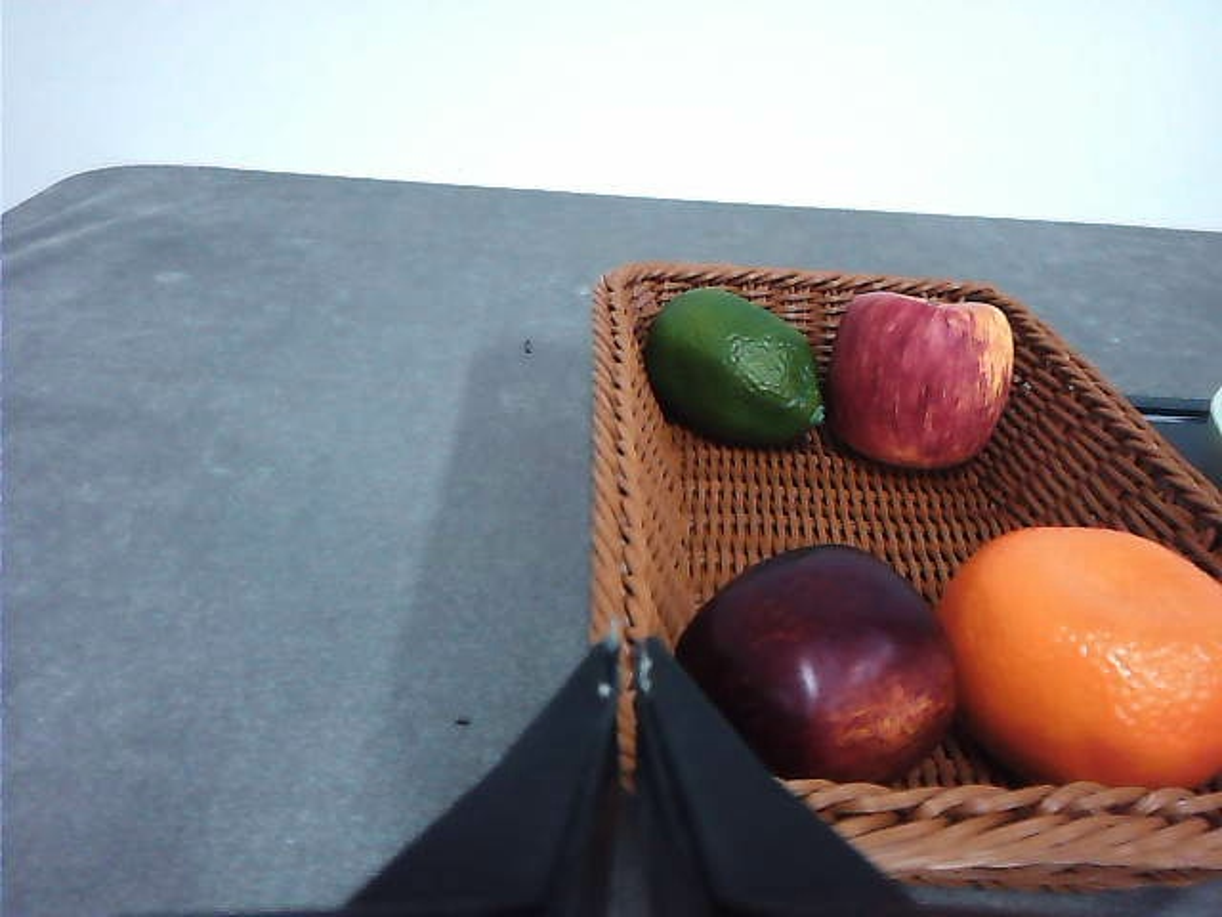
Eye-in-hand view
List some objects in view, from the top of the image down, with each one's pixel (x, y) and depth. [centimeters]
- green avocado: [722, 365], 34.9 cm
- red apple: [921, 383], 33.0 cm
- brown wicker basket: [676, 514], 32.4 cm
- orange fruit: [1079, 652], 20.8 cm
- red apple: [827, 661], 19.6 cm

